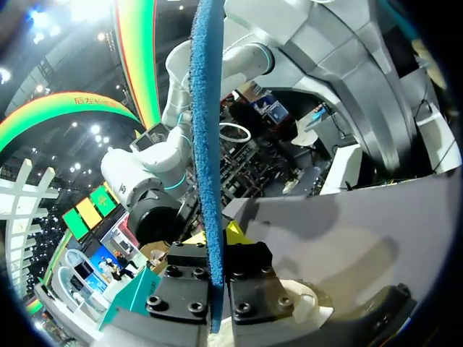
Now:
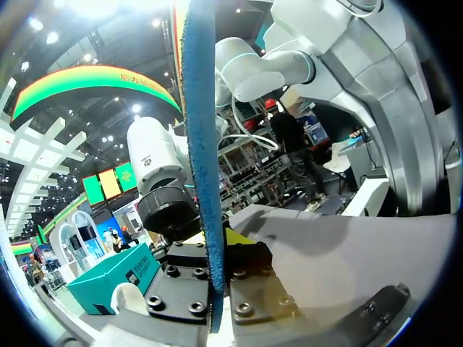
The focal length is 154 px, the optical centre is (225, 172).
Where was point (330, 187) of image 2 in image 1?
[302, 161]
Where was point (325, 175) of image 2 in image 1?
[294, 150]
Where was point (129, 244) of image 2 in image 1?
[127, 268]
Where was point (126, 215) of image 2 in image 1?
[114, 239]
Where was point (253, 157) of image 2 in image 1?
[220, 150]
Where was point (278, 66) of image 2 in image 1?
[237, 64]
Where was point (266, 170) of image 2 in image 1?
[236, 159]
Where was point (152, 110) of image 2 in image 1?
[110, 126]
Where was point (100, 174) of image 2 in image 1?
[77, 206]
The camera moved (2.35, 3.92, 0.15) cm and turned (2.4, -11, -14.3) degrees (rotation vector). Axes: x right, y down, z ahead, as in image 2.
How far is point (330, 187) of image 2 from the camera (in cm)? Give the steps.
Same point in image 1: (302, 161)
Lens distortion: too large to triangulate
Depth by eye: about 210.3 cm
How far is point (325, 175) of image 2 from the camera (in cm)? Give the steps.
Same point in image 1: (294, 150)
Lens distortion: too large to triangulate
Depth by eye: about 272.4 cm
